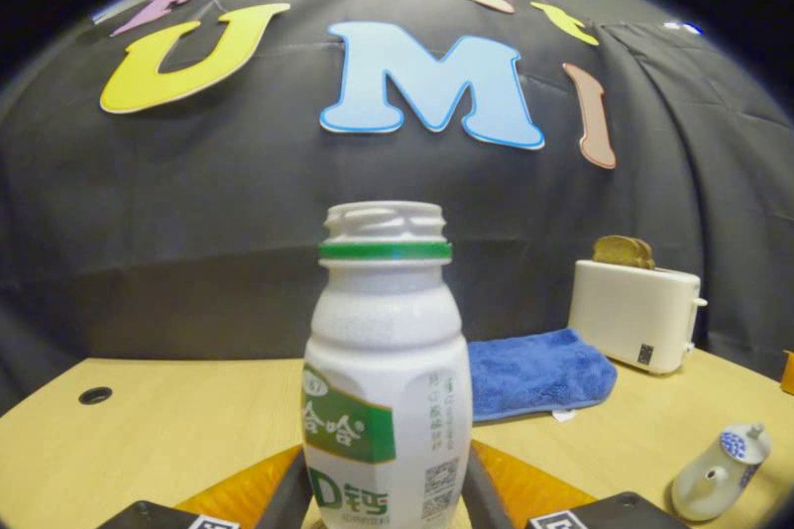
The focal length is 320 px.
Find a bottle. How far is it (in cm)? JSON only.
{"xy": [388, 390], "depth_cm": 7.9}
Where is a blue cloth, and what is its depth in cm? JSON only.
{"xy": [541, 372], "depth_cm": 30.7}
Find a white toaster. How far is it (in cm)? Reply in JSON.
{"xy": [634, 303], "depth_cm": 36.2}
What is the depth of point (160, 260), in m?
0.362
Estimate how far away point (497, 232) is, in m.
0.471
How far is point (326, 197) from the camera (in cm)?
39.8
